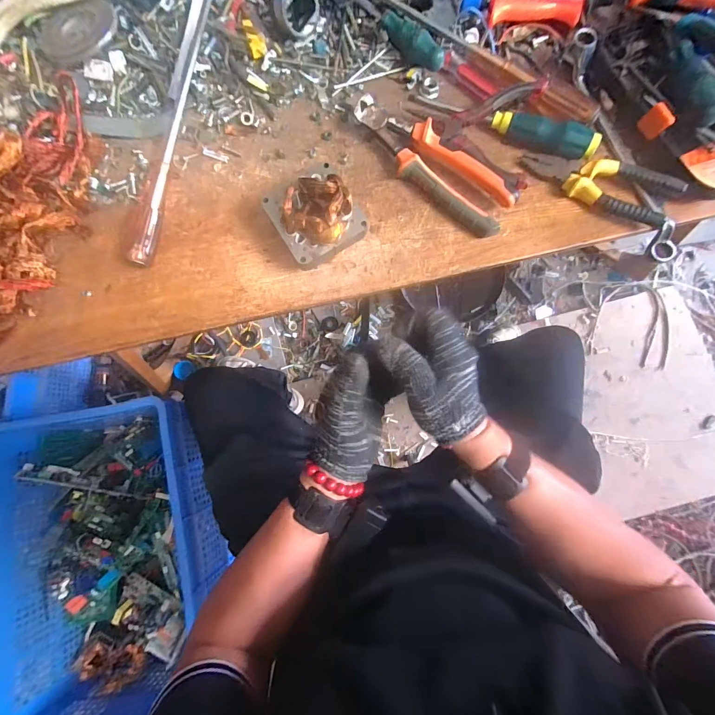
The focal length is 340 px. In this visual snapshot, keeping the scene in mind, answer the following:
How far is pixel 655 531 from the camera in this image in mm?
980

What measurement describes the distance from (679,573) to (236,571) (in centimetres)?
39.7

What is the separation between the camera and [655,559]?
0.989 feet

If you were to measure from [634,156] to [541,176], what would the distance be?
109 millimetres

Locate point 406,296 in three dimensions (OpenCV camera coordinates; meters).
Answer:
(0.154, -0.192, 1.076)

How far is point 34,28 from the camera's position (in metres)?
0.398

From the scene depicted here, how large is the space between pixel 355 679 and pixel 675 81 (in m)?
0.614

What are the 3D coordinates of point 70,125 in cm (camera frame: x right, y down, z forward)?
(-30.7, -24.8, 36.6)

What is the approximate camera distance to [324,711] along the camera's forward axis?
0.203 m

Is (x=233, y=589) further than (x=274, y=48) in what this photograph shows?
No

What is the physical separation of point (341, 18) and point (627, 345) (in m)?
1.136

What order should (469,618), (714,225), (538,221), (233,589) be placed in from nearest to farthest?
1. (469,618)
2. (233,589)
3. (538,221)
4. (714,225)

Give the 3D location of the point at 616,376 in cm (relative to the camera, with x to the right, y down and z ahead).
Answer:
(79.6, 5.8, 105.1)

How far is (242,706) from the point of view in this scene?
0.779ft

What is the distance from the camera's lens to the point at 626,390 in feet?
3.449

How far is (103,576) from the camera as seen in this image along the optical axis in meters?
0.735

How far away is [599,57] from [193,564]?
3.090 feet

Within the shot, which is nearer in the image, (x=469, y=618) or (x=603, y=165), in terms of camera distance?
(x=469, y=618)

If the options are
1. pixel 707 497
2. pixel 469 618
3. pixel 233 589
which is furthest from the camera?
pixel 707 497

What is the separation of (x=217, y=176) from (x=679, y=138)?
0.496 metres

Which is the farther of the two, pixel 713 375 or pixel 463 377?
pixel 713 375

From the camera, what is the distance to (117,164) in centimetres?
39.2

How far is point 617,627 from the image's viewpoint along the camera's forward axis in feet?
0.966
